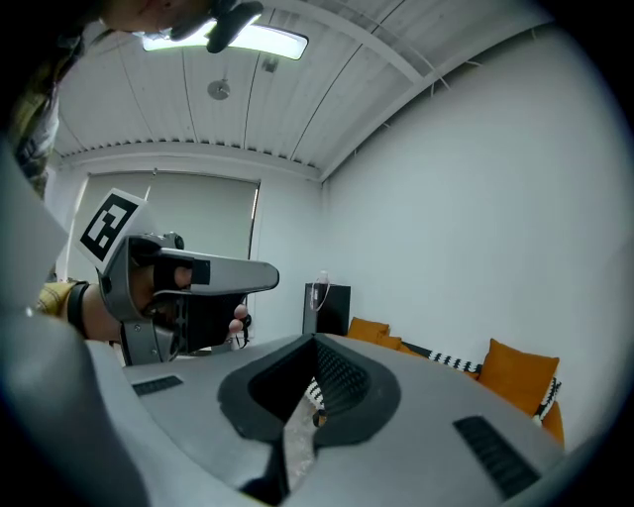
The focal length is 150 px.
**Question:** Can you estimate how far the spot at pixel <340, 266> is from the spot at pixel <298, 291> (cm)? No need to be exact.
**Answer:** My estimate is 67 centimeters.

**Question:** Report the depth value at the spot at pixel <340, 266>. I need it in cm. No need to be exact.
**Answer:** Looks like 183 centimeters.

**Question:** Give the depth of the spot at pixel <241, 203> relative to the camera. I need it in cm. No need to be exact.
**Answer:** The camera is 195 centimeters from the spot at pixel <241, 203>.

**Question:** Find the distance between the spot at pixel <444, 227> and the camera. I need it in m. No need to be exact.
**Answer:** The camera is 0.81 meters from the spot at pixel <444, 227>.

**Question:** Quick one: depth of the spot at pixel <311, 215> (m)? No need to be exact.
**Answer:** The spot at pixel <311, 215> sits about 2.26 meters away.

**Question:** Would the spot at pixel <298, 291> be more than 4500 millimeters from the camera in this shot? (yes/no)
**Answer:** No.

